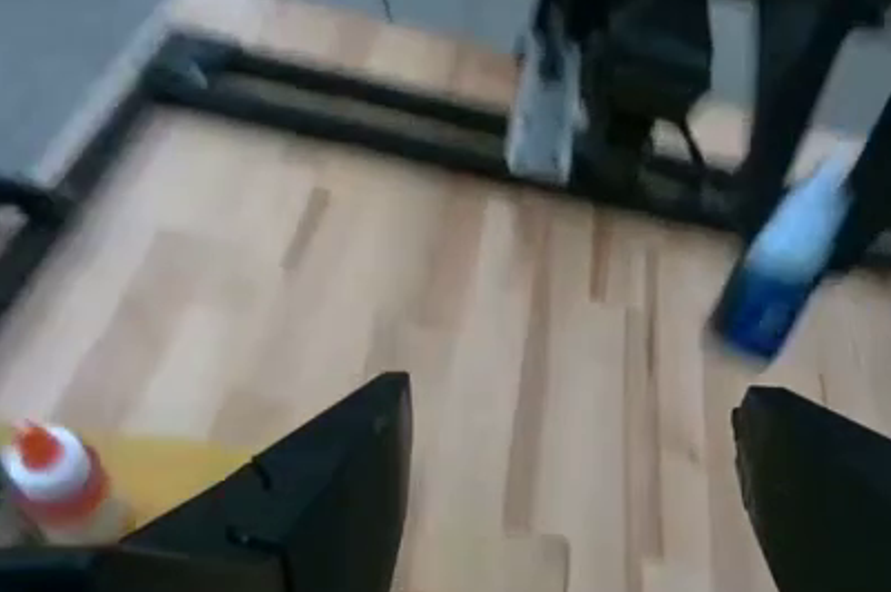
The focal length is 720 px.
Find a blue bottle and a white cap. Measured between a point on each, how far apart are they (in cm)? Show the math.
Blue bottle: at (774, 277), depth ≈ 15.9 cm
White cap: at (52, 484), depth ≈ 29.7 cm
Offset across the image ≈ 26.4 cm
Depth offset = 29.7 − 15.9 = 13.8 cm
Distance = √(offset across the image² + depth offset²) = √(26.4² + 13.8²) = 29.8 cm
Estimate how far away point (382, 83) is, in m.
0.61
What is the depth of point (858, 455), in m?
0.08
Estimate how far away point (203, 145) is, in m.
0.55
